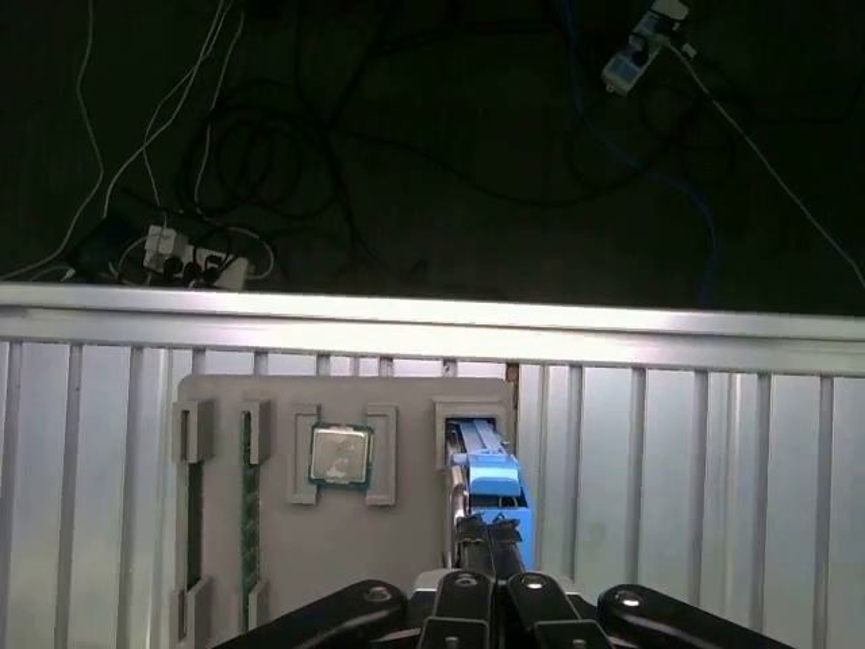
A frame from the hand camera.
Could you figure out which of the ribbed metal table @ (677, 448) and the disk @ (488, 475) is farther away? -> ribbed metal table
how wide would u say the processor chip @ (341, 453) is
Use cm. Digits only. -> 3.6
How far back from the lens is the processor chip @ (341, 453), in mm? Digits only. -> 315
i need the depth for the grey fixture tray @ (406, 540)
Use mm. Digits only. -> 324
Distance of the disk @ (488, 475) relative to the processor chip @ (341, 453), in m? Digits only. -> 0.152
